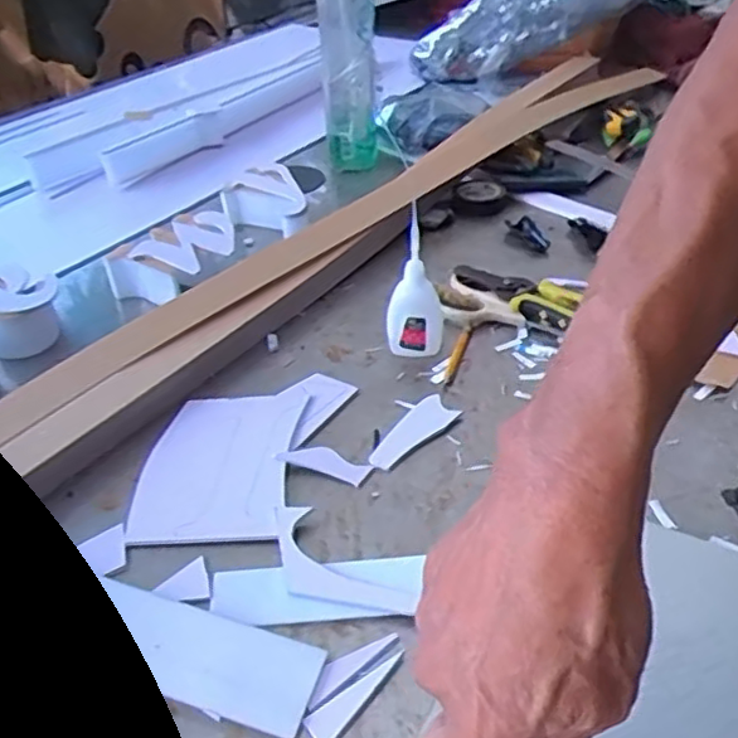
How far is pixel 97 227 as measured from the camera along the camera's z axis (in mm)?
921

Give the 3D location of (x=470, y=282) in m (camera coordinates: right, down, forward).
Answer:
(0.093, -0.079, 0.685)

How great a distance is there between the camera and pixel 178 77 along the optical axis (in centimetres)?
125.5

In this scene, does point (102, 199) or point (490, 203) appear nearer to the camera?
point (490, 203)

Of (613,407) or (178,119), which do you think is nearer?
(613,407)

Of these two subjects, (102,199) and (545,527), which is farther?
(102,199)

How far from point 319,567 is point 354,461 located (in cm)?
9.5

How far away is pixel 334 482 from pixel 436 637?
235 mm

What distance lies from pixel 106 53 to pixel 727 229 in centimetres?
192.8

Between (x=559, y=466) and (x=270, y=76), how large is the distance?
3.469ft

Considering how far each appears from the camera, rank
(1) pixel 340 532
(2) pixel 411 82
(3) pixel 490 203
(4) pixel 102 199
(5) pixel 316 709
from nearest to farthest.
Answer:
(5) pixel 316 709, (1) pixel 340 532, (3) pixel 490 203, (4) pixel 102 199, (2) pixel 411 82

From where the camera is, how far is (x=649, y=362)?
241 mm

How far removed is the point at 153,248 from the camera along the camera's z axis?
67.7cm

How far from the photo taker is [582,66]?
1.074 m

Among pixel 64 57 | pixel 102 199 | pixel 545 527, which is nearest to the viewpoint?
pixel 545 527

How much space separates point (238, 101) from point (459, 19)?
0.368m

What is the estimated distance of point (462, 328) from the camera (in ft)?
2.090

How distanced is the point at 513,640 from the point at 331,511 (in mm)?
248

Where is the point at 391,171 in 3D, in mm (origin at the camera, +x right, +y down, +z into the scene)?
(28, -250, 953)

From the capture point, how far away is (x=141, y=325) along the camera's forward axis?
1.961 feet

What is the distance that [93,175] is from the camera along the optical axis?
92.2cm

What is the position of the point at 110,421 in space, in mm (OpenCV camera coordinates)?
(-182, 37, 521)

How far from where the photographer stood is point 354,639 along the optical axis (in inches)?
15.81
